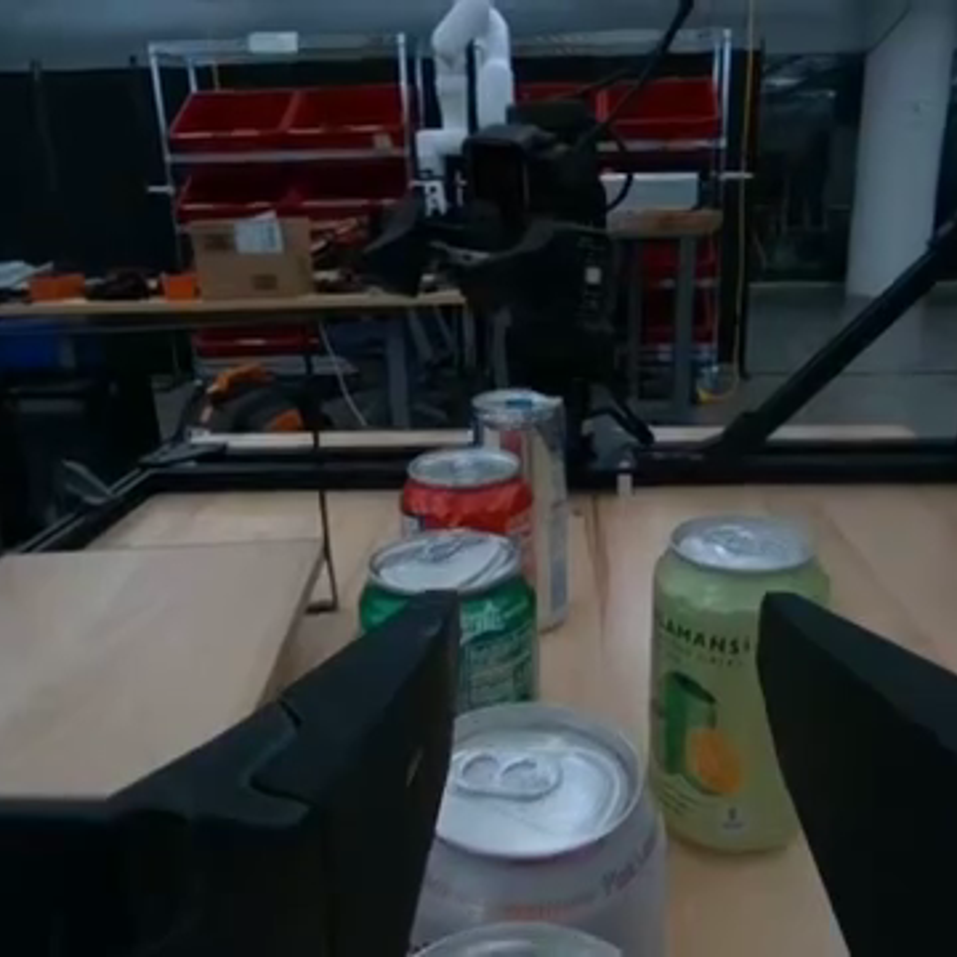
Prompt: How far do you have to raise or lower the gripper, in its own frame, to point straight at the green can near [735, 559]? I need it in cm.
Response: 7.2 cm down

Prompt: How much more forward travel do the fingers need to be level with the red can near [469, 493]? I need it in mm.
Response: 274 mm

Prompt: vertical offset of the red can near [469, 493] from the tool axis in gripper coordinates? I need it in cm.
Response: 8.2 cm down

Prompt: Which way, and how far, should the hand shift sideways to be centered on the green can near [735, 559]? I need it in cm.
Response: 5.9 cm right

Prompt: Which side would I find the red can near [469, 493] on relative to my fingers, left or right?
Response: left

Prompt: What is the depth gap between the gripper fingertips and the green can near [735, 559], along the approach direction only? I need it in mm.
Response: 179 mm

